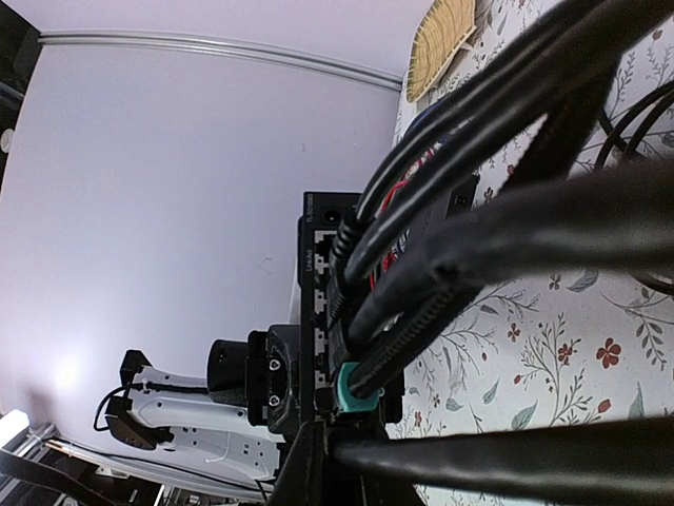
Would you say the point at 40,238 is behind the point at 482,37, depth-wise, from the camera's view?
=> yes
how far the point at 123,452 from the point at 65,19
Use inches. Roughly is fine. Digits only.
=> 43
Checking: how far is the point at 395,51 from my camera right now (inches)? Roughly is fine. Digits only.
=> 25
